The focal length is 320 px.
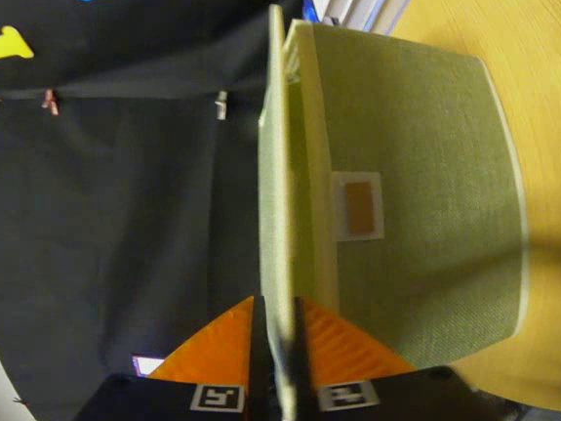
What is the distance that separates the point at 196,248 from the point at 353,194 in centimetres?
89.1

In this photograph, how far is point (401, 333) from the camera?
165mm

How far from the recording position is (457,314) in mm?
175

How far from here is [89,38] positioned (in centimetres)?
68.9

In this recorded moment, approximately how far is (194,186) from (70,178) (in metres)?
0.462

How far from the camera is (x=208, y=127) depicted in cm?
101.0

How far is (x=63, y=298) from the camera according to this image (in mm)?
915

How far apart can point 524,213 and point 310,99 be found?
195 millimetres

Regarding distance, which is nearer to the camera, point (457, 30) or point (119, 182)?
point (457, 30)

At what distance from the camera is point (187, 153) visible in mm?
1000

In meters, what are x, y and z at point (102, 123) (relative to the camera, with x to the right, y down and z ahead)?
(-0.629, -0.330, 0.965)

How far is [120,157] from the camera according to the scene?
0.971 m

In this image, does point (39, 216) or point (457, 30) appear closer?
point (457, 30)

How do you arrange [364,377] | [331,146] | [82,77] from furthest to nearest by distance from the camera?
1. [82,77]
2. [331,146]
3. [364,377]

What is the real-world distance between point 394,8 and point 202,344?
425 millimetres

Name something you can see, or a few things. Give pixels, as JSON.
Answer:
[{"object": "storage box lid", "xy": [276, 189]}]

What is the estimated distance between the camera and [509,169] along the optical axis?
0.657ft

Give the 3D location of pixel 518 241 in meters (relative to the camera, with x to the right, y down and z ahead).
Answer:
(0.181, 0.035, 0.195)
